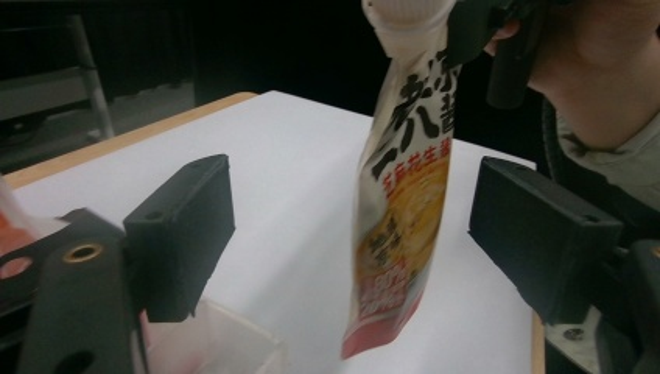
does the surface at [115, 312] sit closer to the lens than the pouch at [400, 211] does Yes
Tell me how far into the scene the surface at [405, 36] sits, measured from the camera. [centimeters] The surface at [405, 36] sits about 10.6 cm away.
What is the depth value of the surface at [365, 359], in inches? 9.5 in or so.
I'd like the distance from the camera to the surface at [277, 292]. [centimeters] Somewhere near 28.1 cm.
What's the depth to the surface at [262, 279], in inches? Roughly 11.4 in.
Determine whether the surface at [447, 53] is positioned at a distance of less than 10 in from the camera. Yes
